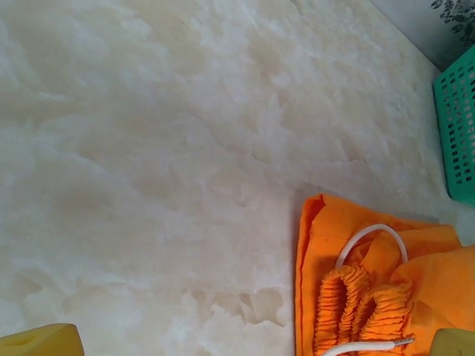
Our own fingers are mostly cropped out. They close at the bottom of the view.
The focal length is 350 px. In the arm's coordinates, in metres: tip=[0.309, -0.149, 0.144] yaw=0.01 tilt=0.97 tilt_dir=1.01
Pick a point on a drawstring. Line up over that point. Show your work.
Drawstring: pixel (357, 346)
Spot straight below the gripper: (110, 335)
Offset right in the picture: about 0.164 m
Offset up in the picture: about -0.009 m
Picture right, in the arm's axes = (cos(yaw), sin(yaw)) = (cos(0.01), sin(0.01)) = (1.000, 0.010)
Picture up, in the arm's axes = (-sin(yaw), cos(yaw)) = (-0.010, 1.000)
Move = offset right * picture right + offset up * picture up = 0.164 * (1.000, 0.010) + (-0.009) * (-0.010, 1.000) = (0.164, -0.007) m
Goal = tip + move = (0.309, -0.149) + (0.164, -0.007) = (0.473, -0.156) m
Length of the move = sqrt(0.164^2 + (-0.007)^2) = 0.164 m
Lined up before the move (within 0.02 m)? 0.164 >= 0.02, so no
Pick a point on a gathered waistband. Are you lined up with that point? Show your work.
Gathered waistband: pixel (366, 320)
Spot straight below the gripper: (110, 335)
Offset right in the picture: about 0.172 m
Offset up in the picture: about 0.010 m
Picture right, in the arm's axes = (cos(yaw), sin(yaw)) = (cos(0.01), sin(0.01)) = (1.000, 0.010)
Picture up, in the arm's axes = (-sin(yaw), cos(yaw)) = (-0.010, 1.000)
Move = offset right * picture right + offset up * picture up = 0.172 * (1.000, 0.010) + 0.010 * (-0.010, 1.000) = (0.172, 0.012) m
Goal = tip + move = (0.309, -0.149) + (0.172, 0.012) = (0.481, -0.137) m
Length of the move = sqrt(0.172^2 + 0.012^2) = 0.172 m
Lined up (within 0.02 m)? 0.172 >= 0.02, so no
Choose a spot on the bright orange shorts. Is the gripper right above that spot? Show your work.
Bright orange shorts: pixel (437, 284)
Spot straight below the gripper: (110, 335)
Offset right in the picture: about 0.242 m
Offset up in the picture: about 0.040 m
Picture right, in the arm's axes = (cos(yaw), sin(yaw)) = (cos(0.01), sin(0.01)) = (1.000, 0.010)
Picture up, in the arm's axes = (-sin(yaw), cos(yaw)) = (-0.010, 1.000)
Move = offset right * picture right + offset up * picture up = 0.242 * (1.000, 0.010) + 0.040 * (-0.010, 1.000) = (0.242, 0.042) m
Goal = tip + move = (0.309, -0.149) + (0.242, 0.042) = (0.551, -0.107) m
Length of the move = sqrt(0.242^2 + 0.042^2) = 0.246 m
Lined up (within 0.02 m)? 0.246 >= 0.02, so no
